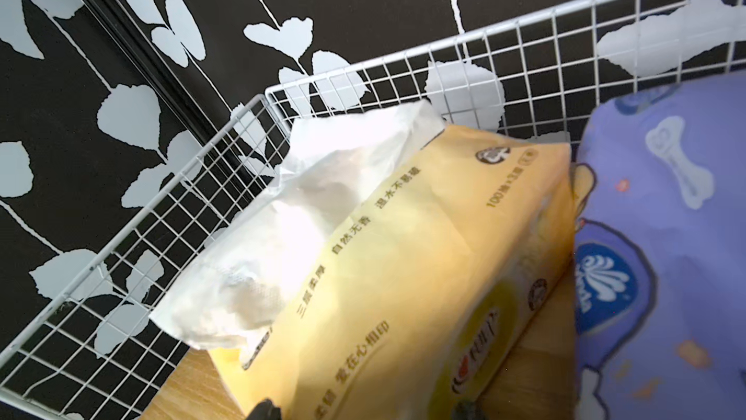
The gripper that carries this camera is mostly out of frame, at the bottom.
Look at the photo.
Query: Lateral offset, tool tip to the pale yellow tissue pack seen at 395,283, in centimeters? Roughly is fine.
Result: Right 1 centimetre
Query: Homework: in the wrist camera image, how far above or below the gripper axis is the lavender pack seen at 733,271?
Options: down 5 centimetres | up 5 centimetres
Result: up 5 centimetres
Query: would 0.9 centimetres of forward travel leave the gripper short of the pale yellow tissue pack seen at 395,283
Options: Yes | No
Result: Yes
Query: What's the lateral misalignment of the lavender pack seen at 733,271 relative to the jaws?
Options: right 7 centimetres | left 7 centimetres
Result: right 7 centimetres
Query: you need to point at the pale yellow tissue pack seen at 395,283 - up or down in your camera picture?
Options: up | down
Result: up
